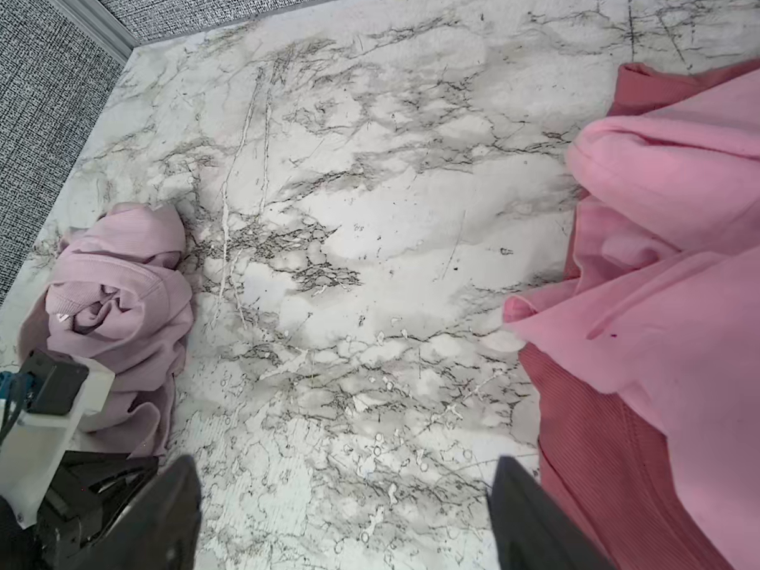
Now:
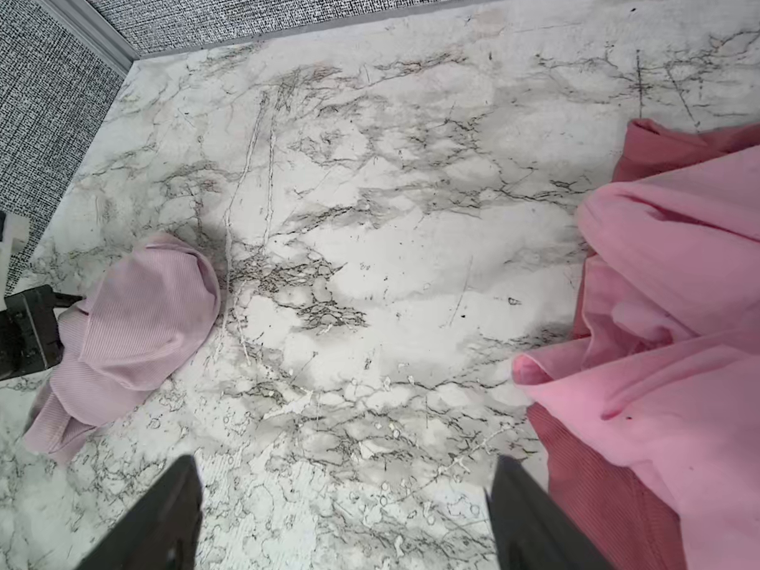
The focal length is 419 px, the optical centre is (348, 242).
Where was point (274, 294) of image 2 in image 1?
[270, 260]
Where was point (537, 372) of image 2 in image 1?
[527, 311]
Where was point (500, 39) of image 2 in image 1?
[492, 0]
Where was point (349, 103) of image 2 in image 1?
[343, 72]
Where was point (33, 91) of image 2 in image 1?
[36, 78]
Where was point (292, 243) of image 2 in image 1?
[287, 210]
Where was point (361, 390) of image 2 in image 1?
[355, 347]
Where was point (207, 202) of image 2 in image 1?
[205, 177]
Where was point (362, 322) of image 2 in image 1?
[356, 281]
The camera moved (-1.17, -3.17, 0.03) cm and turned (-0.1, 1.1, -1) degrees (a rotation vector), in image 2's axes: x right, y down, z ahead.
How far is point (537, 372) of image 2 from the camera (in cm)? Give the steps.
Match in image 1: (527, 311)
Lens distortion: small, but non-square pixels can throw off triangulation
Estimated depth ≈ 24.5 cm
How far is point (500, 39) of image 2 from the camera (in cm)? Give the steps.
Match in image 1: (492, 0)
Lens distortion: small, but non-square pixels can throw off triangulation
Estimated depth ≈ 38.8 cm
